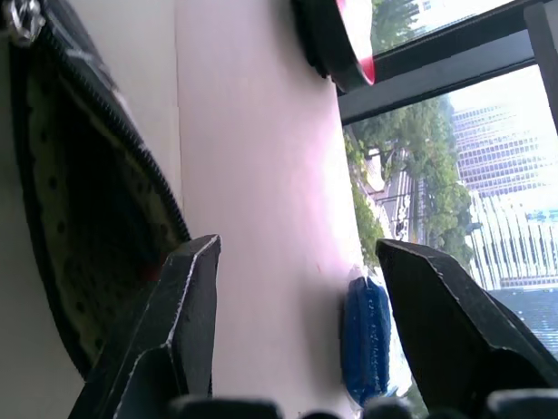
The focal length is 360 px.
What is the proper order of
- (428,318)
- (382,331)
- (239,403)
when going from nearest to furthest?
1. (239,403)
2. (428,318)
3. (382,331)

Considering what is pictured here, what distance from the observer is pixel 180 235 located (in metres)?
0.12

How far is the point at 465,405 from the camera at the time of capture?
63 millimetres

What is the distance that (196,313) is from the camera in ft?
0.24

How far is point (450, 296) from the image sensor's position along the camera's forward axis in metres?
0.07

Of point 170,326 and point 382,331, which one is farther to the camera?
point 382,331

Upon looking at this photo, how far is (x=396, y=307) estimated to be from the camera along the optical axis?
0.10m

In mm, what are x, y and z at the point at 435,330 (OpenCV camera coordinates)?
(32, 25, 73)

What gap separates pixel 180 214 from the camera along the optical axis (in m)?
0.13

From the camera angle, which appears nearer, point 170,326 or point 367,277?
point 170,326

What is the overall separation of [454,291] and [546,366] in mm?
17

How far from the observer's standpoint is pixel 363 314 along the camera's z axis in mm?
363

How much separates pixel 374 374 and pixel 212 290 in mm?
303

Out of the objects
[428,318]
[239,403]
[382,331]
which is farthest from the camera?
[382,331]

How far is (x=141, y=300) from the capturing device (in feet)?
0.21

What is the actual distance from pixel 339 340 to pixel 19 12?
386 millimetres

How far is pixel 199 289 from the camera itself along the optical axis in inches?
2.95

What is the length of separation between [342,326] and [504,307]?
359 millimetres

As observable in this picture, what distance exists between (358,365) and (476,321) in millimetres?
320

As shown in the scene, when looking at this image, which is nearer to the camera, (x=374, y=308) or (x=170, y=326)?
(x=170, y=326)

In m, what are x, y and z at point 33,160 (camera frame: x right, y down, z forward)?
(-0.075, -0.015, 0.107)

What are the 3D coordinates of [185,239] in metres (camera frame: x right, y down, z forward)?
(-0.032, 0.010, 0.122)

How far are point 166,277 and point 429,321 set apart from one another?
5.5 cm
